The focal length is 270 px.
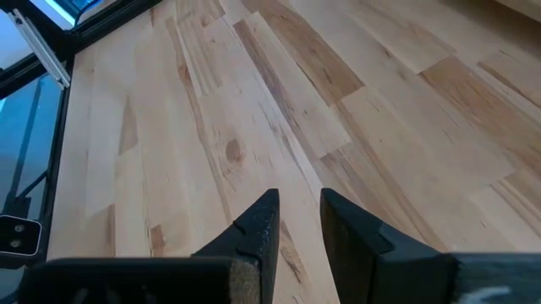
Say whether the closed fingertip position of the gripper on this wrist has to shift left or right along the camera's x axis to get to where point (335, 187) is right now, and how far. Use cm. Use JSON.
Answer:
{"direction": "right", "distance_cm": 4.1}

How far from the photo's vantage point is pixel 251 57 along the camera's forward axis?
1.195 feet

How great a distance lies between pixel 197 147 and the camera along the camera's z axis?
317mm

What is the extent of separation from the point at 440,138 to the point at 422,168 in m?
0.031

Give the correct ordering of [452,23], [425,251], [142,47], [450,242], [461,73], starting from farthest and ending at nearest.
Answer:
[142,47] > [452,23] > [461,73] > [450,242] > [425,251]

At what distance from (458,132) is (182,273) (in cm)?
25.2

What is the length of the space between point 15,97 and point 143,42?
0.320m

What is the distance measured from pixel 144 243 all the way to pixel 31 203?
190 millimetres

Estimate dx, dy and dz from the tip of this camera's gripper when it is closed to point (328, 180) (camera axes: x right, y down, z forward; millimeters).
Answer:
(36, 6, 133)

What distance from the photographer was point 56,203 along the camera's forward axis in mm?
353

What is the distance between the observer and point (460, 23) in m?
0.276

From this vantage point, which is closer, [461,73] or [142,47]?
[461,73]

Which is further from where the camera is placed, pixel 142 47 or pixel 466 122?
pixel 142 47

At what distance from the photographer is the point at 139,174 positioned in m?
0.328

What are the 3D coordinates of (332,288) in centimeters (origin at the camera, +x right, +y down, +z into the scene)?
(4.2, 10.0, 20.0)

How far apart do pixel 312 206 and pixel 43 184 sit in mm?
377

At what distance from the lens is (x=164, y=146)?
13.25 inches

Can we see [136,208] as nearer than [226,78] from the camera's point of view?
Yes

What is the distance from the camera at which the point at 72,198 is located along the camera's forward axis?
0.347 m

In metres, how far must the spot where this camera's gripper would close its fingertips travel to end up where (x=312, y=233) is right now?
0.126

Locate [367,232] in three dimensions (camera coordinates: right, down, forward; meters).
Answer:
(0.023, 0.020, 0.069)

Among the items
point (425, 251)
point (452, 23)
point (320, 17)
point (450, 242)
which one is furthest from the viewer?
point (320, 17)

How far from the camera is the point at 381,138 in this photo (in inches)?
9.63

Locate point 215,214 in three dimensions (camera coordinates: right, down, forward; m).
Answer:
(-0.058, 0.059, 0.264)

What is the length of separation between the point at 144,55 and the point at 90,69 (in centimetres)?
13.3

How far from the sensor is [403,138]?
0.238 meters

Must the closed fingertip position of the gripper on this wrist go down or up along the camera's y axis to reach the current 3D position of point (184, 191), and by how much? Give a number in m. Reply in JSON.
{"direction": "down", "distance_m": 0.023}
